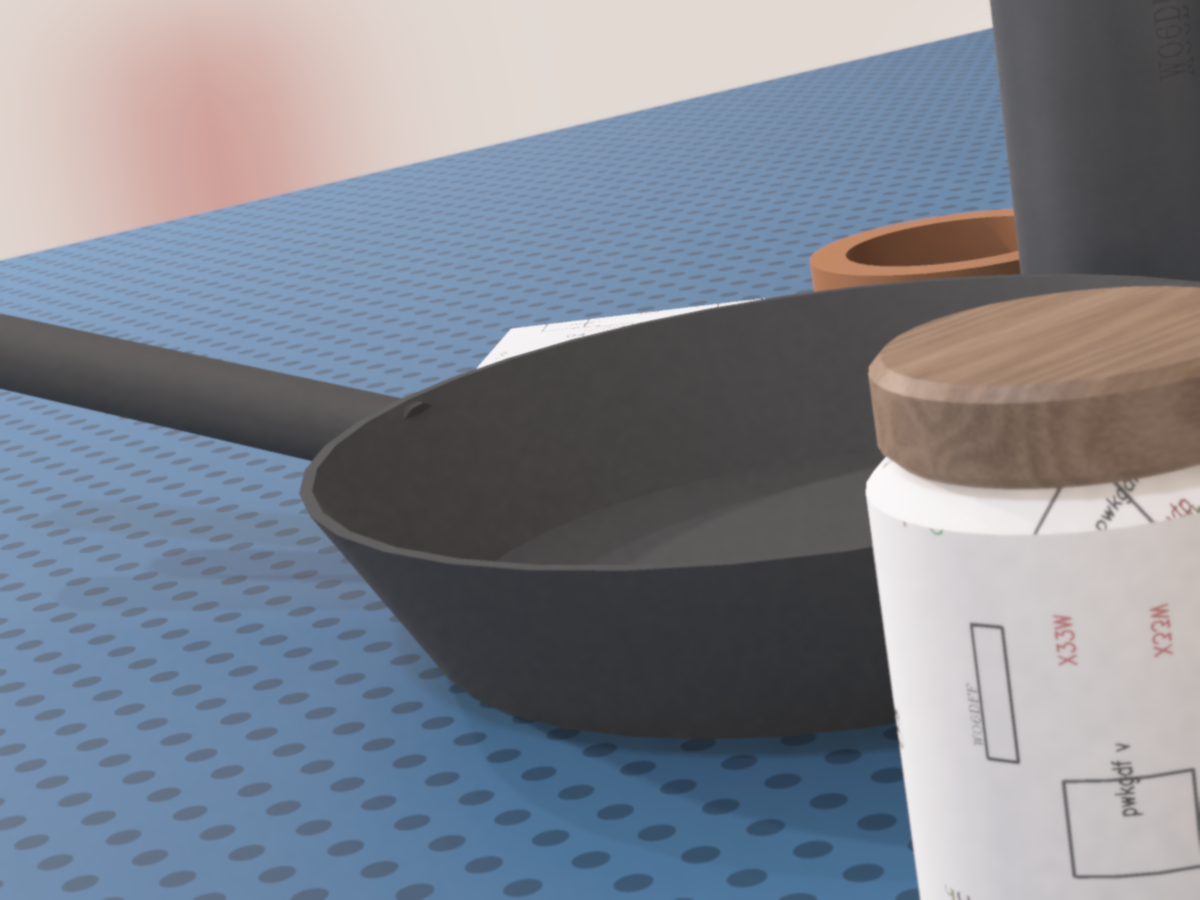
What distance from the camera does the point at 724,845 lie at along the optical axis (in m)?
0.434

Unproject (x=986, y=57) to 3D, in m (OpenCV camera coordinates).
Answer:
(0.243, -0.247, 1.505)

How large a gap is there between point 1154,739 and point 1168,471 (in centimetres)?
3.7

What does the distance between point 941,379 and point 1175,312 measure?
0.137 feet

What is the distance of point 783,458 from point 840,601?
0.209 metres

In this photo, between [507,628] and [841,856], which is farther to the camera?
[507,628]

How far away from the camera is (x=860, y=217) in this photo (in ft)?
3.377

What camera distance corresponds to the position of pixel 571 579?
0.459 metres

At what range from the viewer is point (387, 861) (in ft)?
1.478

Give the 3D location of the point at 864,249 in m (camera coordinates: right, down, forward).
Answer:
(0.094, -0.071, 0.847)

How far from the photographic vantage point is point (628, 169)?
1278 mm

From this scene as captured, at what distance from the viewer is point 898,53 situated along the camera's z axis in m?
1.602

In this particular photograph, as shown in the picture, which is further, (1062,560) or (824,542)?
(824,542)

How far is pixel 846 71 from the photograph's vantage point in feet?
5.086

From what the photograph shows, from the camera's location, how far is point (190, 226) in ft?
4.368

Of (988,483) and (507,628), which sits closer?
(988,483)

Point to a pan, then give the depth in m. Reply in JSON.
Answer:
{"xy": [596, 487], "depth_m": 0.644}

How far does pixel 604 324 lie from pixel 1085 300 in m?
0.400
